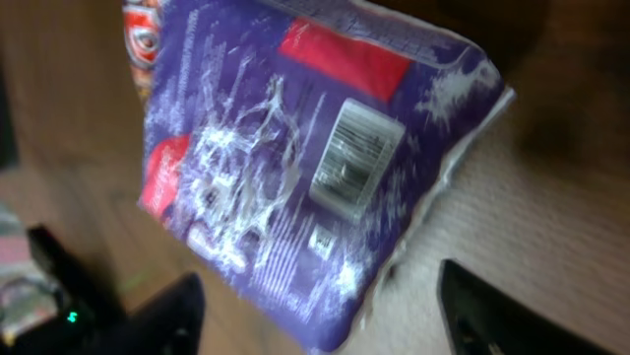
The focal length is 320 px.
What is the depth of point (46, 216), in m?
0.47
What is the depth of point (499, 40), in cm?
10.9
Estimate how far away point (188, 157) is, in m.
0.12
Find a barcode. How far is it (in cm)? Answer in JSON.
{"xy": [366, 136], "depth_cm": 8.4}
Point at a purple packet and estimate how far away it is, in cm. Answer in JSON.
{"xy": [325, 102], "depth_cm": 8.7}
